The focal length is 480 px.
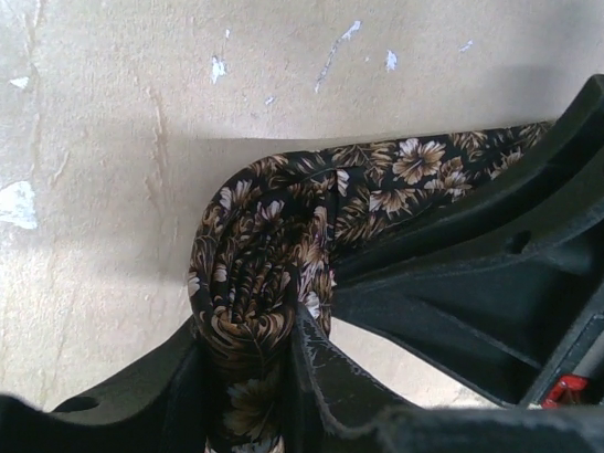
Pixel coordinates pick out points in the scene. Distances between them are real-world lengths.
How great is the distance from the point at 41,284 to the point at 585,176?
0.18 m

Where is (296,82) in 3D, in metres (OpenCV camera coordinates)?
(-0.002, -0.054, 0.181)

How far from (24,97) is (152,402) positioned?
0.12m

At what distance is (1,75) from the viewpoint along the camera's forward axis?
0.14m

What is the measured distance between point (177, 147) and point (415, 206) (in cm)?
10.3

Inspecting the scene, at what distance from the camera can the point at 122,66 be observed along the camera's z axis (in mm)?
155

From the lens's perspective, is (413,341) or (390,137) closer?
(413,341)

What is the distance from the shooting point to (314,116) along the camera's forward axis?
0.19 metres

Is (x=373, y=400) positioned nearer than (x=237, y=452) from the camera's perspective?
Yes

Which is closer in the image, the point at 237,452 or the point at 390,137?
the point at 237,452

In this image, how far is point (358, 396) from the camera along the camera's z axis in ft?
0.26

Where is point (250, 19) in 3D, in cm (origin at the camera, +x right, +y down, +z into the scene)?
(-1.8, -7.2, 16.5)

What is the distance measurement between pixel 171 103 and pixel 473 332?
13.1 cm

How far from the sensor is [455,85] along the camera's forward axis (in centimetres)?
20.9

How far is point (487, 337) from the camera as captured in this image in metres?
0.16

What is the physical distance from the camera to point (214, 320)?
0.13m

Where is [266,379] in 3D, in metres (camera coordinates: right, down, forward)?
(-0.010, 0.042, 0.129)

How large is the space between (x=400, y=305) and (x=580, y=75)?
0.15 m

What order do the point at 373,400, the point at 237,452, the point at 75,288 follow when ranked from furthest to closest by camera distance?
the point at 75,288 → the point at 237,452 → the point at 373,400

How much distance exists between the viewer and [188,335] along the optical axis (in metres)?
0.11

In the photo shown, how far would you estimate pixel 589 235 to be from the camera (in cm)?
13.4

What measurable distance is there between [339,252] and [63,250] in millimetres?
104

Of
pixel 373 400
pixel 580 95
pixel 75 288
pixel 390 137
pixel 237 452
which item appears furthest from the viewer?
pixel 390 137
